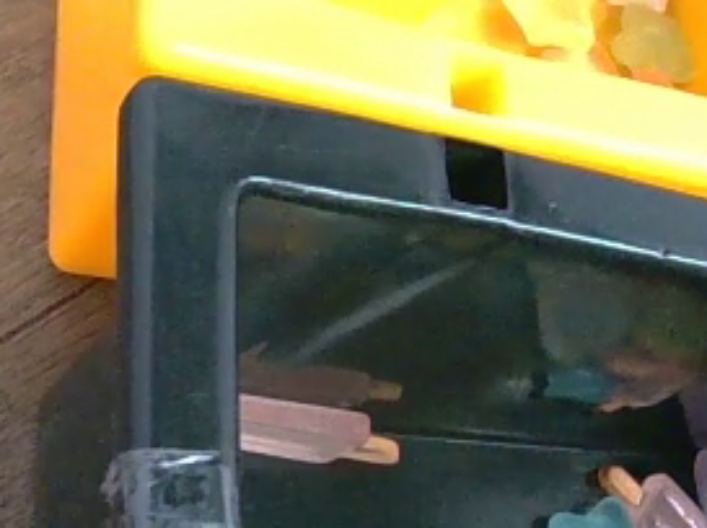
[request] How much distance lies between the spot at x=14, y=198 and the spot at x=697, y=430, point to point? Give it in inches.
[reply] Close to 5.0 in.
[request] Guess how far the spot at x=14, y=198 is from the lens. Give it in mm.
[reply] 162 mm from the camera.
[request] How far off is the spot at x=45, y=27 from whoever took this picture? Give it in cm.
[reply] Close to 17.7 cm.
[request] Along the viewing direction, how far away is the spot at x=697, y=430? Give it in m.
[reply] The camera is 0.193 m from the spot at x=697, y=430.
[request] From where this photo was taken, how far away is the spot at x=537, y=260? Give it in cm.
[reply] That's 11.2 cm.
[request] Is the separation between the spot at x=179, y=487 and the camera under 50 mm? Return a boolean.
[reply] false
